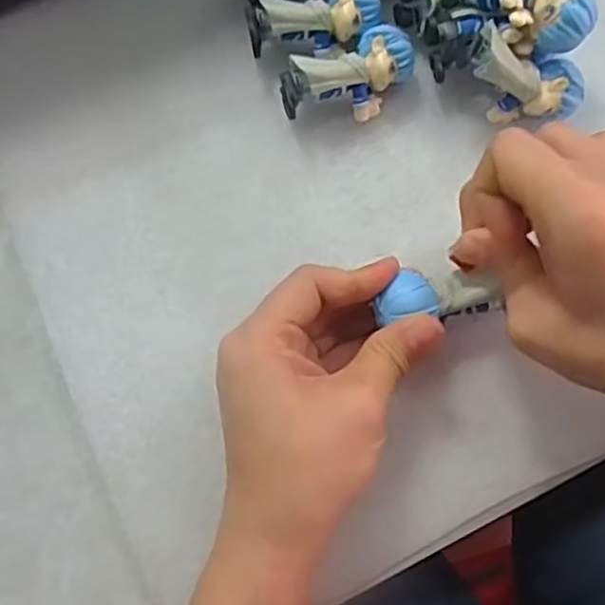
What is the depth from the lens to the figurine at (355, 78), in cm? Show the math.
Opposite edges: (281, 102), (414, 56)
Actual size parallel to the image plane ≈ 6.4 cm
Size in pixels = sqrt((414 - 281)^2 + (102 - 56)^2) = 141 px
Focal length ≈ 710 px
Distance = focal length * actual size / size in pixels = 710 * 6.4 / 141 = 32.2 cm
